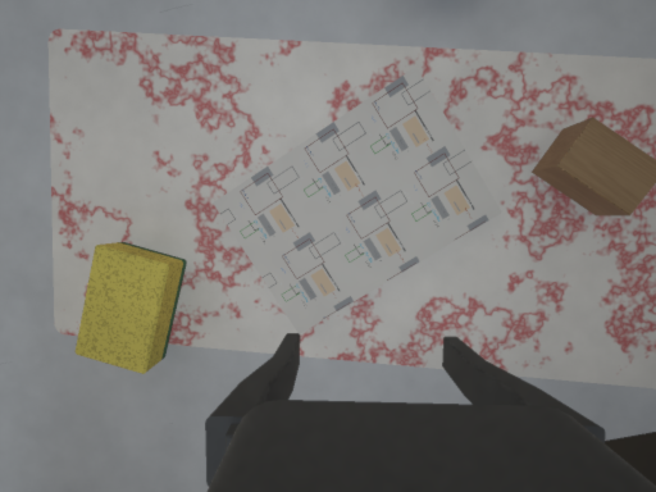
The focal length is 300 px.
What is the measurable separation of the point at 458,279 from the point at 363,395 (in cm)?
15.1

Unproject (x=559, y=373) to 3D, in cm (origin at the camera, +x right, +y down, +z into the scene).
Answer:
(22.8, 12.6, 29.3)

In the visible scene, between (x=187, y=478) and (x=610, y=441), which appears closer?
(x=187, y=478)

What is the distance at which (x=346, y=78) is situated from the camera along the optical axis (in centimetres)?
27.5

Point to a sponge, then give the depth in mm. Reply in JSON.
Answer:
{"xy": [130, 305], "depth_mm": 271}

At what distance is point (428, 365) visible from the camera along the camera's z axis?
0.978 ft

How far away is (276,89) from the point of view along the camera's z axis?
0.915 ft

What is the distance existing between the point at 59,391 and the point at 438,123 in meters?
0.473

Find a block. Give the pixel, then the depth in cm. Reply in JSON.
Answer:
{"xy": [597, 168], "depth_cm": 24.1}

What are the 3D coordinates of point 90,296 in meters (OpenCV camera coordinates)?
(-0.218, 0.046, 0.272)

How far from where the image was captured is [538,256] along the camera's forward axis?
0.928 ft

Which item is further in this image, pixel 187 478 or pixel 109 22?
pixel 187 478

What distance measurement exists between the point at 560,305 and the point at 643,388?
11.9 centimetres

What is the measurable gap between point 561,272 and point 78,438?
1.745ft

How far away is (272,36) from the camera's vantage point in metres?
0.275

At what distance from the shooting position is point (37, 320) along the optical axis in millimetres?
314

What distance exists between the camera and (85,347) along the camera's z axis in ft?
0.909

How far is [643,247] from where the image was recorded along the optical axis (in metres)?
0.278

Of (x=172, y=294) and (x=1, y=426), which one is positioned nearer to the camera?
(x=172, y=294)
